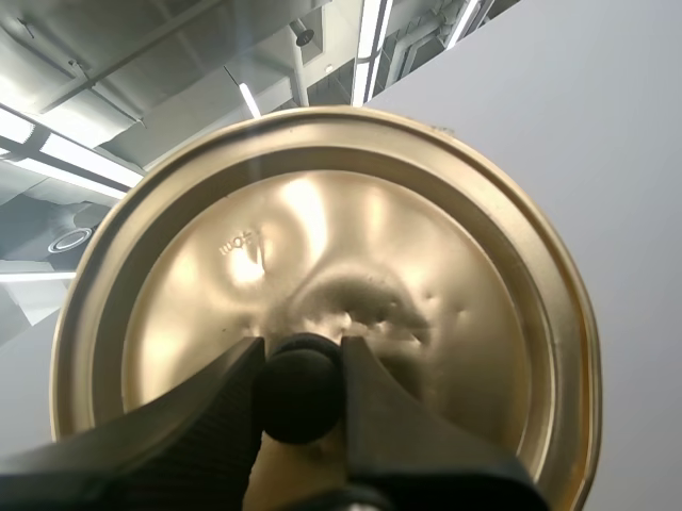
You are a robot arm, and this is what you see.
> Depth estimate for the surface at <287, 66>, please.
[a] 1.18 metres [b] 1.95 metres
[b]
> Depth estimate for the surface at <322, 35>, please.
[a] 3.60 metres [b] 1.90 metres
[b]
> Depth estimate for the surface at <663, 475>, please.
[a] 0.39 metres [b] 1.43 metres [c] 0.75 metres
[a]
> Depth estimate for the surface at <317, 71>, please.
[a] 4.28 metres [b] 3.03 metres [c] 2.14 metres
[c]
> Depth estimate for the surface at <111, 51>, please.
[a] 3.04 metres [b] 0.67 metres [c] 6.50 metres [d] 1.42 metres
[d]
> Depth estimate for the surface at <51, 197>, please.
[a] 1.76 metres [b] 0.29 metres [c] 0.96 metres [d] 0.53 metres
[a]
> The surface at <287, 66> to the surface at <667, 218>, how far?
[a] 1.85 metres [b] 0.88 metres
[a]
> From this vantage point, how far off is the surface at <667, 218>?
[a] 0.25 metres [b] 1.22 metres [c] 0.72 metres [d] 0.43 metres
[d]
